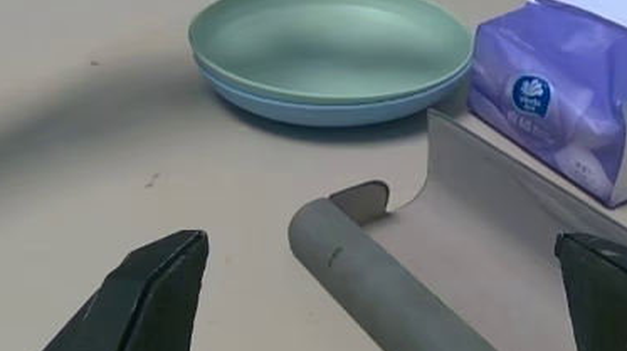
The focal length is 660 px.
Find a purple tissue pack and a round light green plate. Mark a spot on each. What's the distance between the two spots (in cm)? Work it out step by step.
Purple tissue pack: pixel (624, 116), depth: about 31.3 cm
Round light green plate: pixel (303, 41), depth: about 47.8 cm
Difference in the image plane: about 17.2 cm
Depth difference = 47.8 - 31.3 = 16.5 cm
Straight-line distance = sqrt(difference in the image plane^2 + depth difference^2) = sqrt(17.2^2 + 16.5^2) = 23.8 cm
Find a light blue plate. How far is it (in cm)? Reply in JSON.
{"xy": [273, 108], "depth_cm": 38.5}
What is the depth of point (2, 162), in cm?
36.9
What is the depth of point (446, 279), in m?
0.29
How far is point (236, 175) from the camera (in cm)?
35.9
